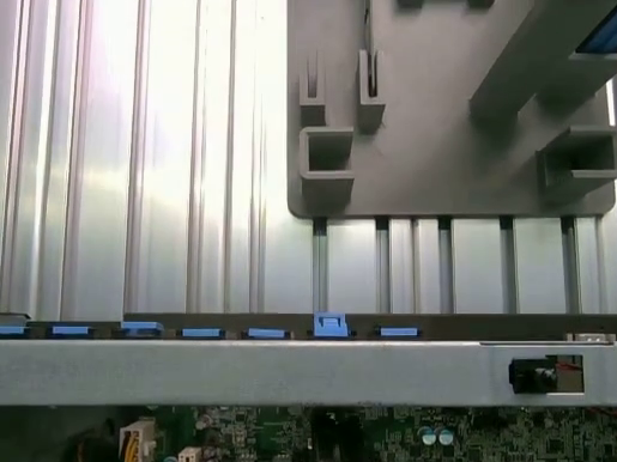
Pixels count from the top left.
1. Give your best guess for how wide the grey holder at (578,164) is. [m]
Something like 0.042 m.
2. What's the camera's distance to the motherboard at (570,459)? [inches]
It's 10.4 in away.
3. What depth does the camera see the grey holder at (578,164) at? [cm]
The grey holder at (578,164) sits about 28.3 cm away.
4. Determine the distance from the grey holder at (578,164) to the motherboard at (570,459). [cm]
That's roughly 17.4 cm.
